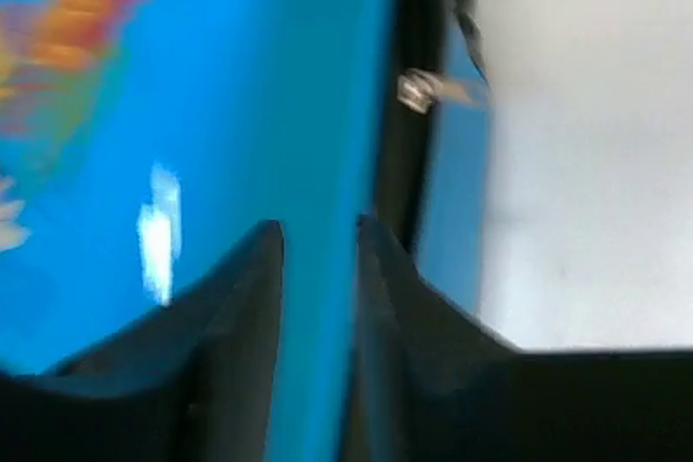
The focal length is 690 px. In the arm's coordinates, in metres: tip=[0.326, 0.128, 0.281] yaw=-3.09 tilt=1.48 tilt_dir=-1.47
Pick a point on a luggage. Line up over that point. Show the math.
Luggage: pixel (133, 68)
Going straight down, the gripper lands at: (597, 428)
Offset right in the picture ≈ -0.100 m
Offset up in the picture ≈ 0.101 m
Picture right, in the arm's axes = (cos(yaw), sin(yaw)) = (cos(-3.09), sin(-3.09)) = (-0.999, -0.052)
Picture up, in the arm's axes = (-sin(yaw), cos(yaw)) = (0.052, -0.999)
Move = offset right · picture right + offset up · picture up = -0.100 · (-0.999, -0.052) + 0.101 · (0.052, -0.999) = (0.105, -0.096) m
Target = tip + move = (0.326, 0.128) + (0.105, -0.096) = (0.431, 0.032) m
Length of the move = √(0.105² + (-0.096)²) = 0.142 m
Lined up before the move (within 0.02 m)? 0.142 ≥ 0.02, so no
